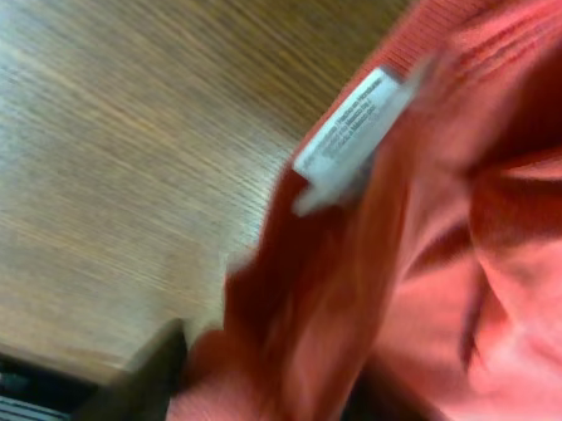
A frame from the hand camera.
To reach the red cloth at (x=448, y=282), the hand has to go right.
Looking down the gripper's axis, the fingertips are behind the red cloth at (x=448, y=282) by 4 cm.
